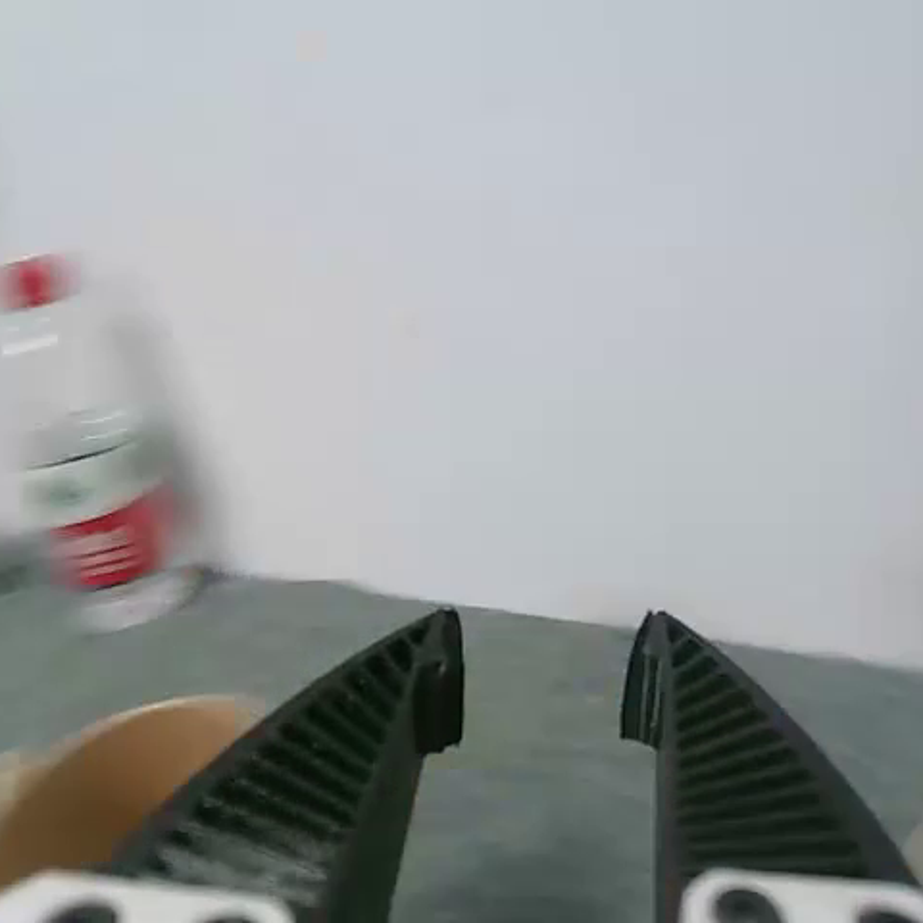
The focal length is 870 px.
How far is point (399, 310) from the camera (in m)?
0.491
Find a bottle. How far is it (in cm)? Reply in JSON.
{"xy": [102, 508], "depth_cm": 53.4}
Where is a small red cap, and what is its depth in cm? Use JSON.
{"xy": [39, 279], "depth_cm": 49.1}
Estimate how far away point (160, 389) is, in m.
0.576
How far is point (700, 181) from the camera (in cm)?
39.3
